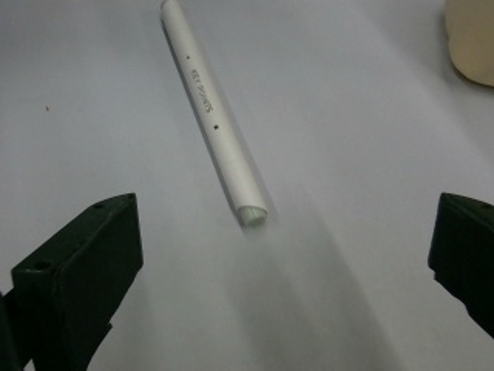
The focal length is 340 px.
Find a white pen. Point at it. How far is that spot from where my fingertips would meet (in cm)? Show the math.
Where the fingertips would meet: pixel (282, 204), depth: about 11.2 cm
White pen: pixel (232, 163), depth: about 15.2 cm
Ahead = object depth - fingertip depth = 15.2 - 11.2 = 4.0 cm
Right of the fingertips: about -1.9 cm
Down from the fingertips: about -1.7 cm
Straight-line distance = sqrt(ahead^2 + right^2 + down^2) = sqrt(4.0^2 + (-1.9)^2 + (-1.7)^2) = 4.7 cm
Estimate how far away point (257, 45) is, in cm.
20.2
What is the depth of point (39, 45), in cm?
19.3
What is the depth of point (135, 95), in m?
0.18
